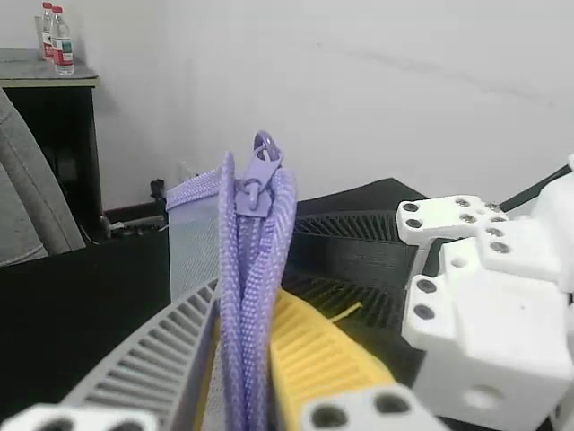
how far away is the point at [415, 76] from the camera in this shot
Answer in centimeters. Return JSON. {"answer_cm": 72.8}
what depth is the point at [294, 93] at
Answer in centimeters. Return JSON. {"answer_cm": 98.8}
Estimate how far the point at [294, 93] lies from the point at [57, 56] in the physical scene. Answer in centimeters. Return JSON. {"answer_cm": 107.6}
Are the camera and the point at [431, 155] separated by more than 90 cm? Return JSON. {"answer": false}
